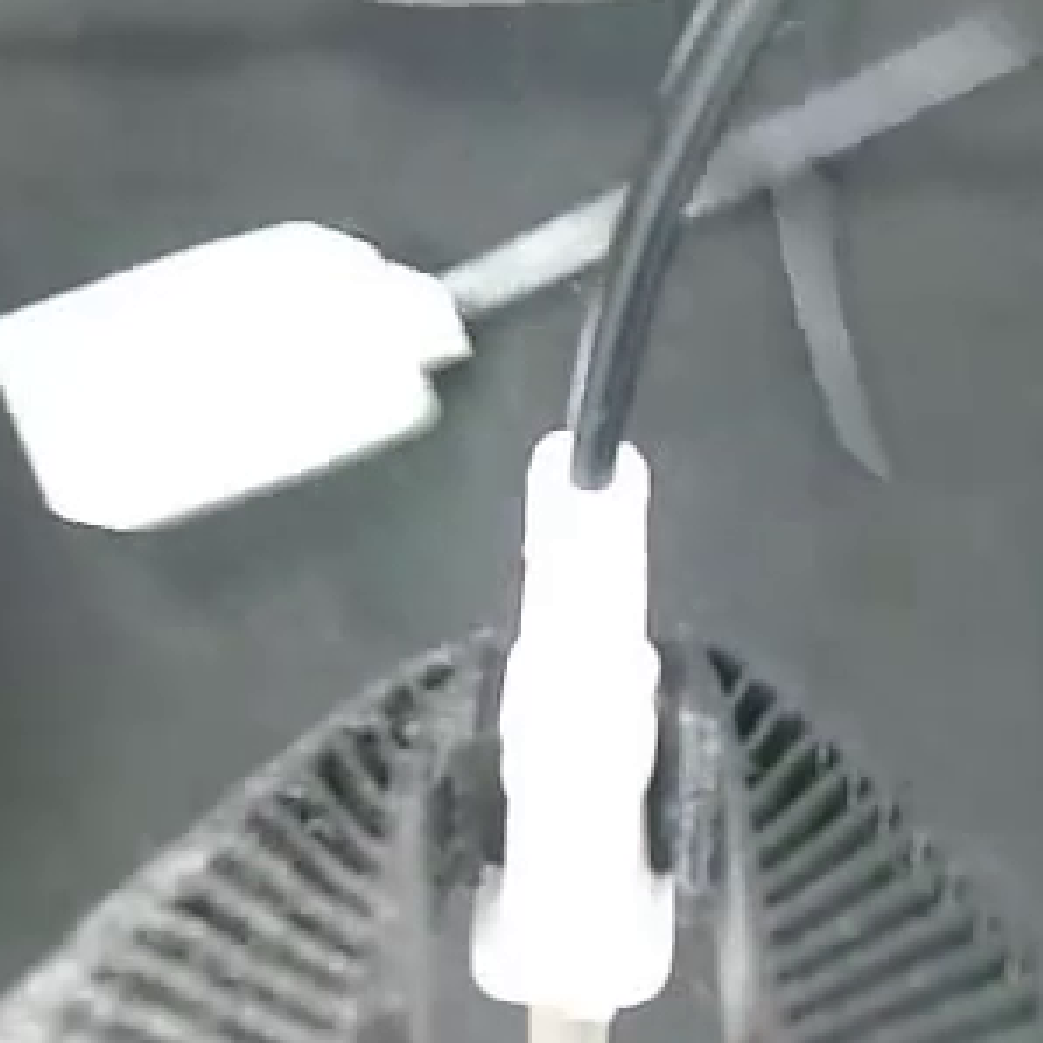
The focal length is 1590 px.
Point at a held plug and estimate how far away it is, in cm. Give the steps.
Location: (582, 866)
Opposite edges: (499, 743), (676, 763)
Size in the image = sqrt((676 - 499)**2 + (763 - 743)**2) = 178 px
True size ~ 1.4 cm
Distance = focal length * true size / size in the image = 1590 * 1.4 / 178 = 12.5 cm
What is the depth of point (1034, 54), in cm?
23.4
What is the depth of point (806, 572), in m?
0.235
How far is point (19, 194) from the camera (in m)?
0.238
